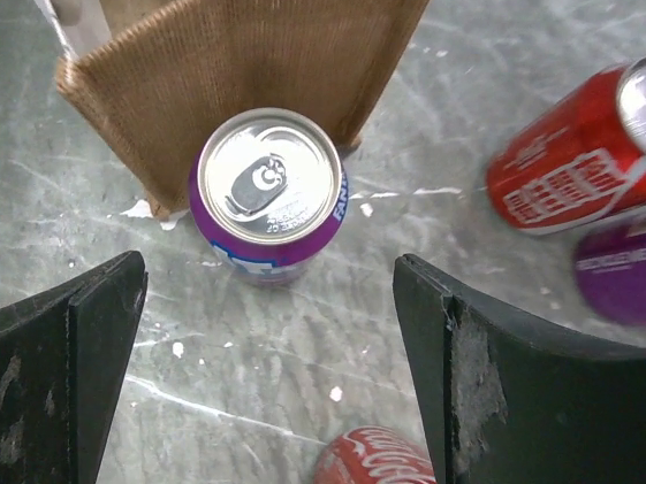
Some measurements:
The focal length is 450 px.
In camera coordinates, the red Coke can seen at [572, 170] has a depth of 21.0 centimeters.
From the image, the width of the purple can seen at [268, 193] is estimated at 6.0 centimeters.
